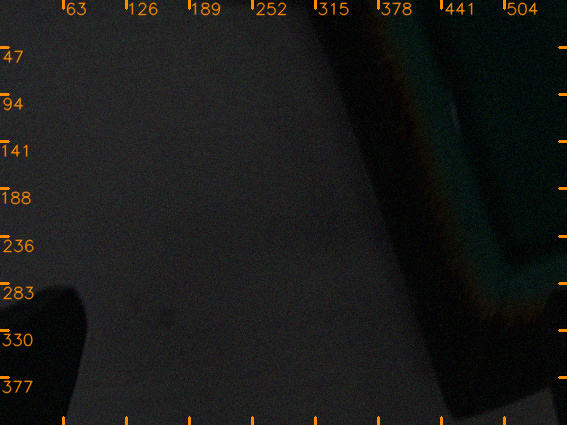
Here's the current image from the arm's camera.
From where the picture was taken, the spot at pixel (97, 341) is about 287 millimetres away.
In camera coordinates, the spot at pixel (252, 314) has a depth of 290 millimetres.
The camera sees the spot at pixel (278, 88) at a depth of 285 millimetres.
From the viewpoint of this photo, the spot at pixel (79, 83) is 280 millimetres away.
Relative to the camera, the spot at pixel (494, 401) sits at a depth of 270 millimetres.
